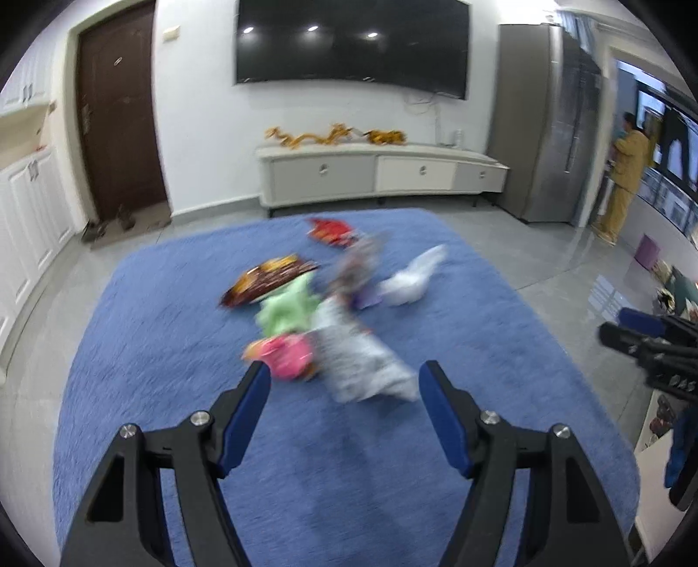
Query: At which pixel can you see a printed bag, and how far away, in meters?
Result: <362, 362>, 0.18 metres
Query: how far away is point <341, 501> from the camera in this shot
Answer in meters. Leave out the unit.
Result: 0.14
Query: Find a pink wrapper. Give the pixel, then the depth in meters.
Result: <286, 354>, 0.20 metres
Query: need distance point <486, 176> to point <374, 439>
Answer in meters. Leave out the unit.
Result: 2.07
